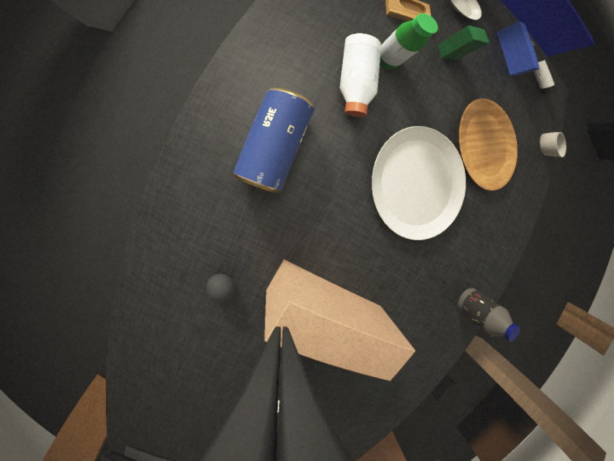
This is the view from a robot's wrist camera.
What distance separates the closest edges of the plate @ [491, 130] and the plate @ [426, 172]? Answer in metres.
0.007 m
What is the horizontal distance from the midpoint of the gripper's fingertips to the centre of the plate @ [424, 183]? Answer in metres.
0.235 m
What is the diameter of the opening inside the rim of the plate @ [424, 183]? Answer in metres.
0.177 m
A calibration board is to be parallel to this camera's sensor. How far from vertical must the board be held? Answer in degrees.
75 deg
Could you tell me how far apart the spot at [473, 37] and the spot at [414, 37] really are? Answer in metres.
0.126 m
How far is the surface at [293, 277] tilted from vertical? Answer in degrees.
0 deg
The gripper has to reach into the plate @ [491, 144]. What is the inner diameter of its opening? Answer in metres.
0.166 m
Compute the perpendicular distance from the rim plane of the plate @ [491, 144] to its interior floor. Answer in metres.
0.011 m
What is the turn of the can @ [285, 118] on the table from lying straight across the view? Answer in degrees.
68 deg
